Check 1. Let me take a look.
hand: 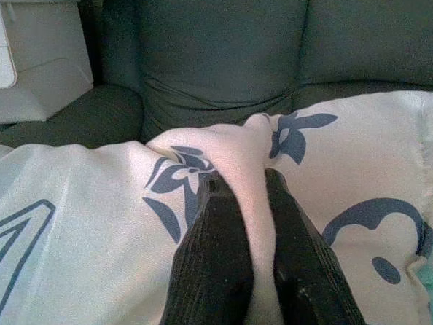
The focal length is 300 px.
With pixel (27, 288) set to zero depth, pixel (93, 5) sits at eighty-one centimetres.
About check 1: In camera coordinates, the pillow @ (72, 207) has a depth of twelve centimetres.
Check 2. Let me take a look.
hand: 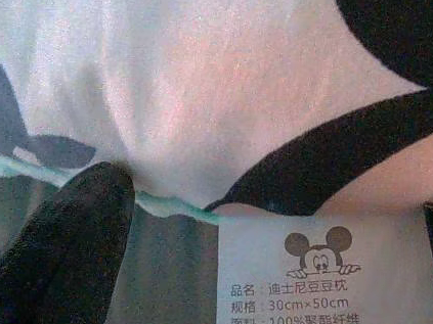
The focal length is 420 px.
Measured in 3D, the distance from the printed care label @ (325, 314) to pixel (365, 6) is six centimetres.
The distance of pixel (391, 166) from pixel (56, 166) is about eight centimetres.
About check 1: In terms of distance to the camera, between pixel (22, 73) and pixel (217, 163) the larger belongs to pixel (22, 73).
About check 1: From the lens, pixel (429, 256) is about eleven centimetres away.
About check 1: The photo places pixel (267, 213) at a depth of seven centimetres.
